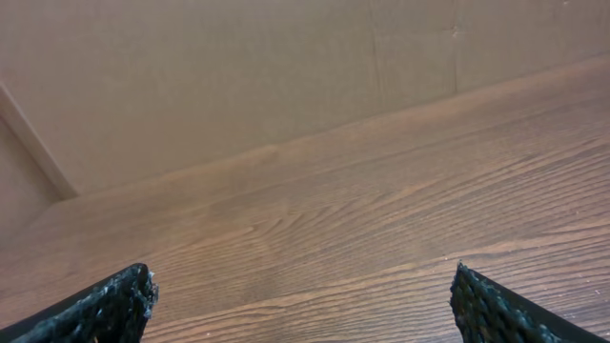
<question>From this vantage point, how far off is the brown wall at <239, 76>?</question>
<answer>about 57.0 centimeters</answer>
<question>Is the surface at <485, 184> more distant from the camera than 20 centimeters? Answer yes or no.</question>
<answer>yes</answer>
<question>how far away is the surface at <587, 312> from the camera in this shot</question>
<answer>about 22.1 centimeters</answer>
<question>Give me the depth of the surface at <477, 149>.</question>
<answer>about 42.8 centimeters</answer>
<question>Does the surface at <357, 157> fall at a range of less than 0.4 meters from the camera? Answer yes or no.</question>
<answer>no</answer>
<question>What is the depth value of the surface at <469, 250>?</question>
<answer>about 29.2 centimeters</answer>
